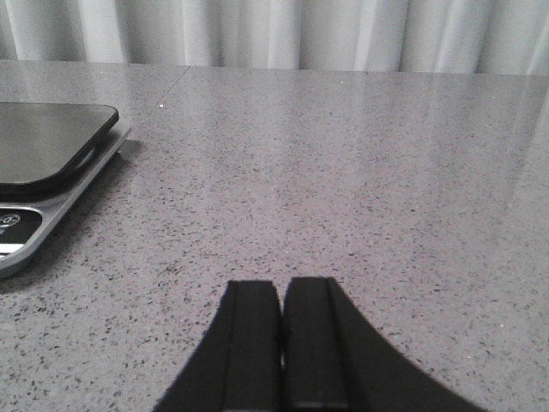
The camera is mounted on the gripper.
What is the depth value of the spot at (193, 244)? Round it. Write numbers in words. Answer: Ten inches
Between the spot at (33, 99) and the spot at (511, 398), what's closest to the camera? Answer: The spot at (511, 398)
Let me know how far beyond the spot at (276, 380) the spot at (166, 109) sits along the viewing direction. Round it. Write numbers in words. Answer: Sixteen inches
How far is the spot at (182, 126) from where the picture was taken? Round it. Write numbers in words. Answer: Seventeen inches
Quick sanity check: the spot at (237, 350) more than 4 inches out from the camera? True or false? Answer: False
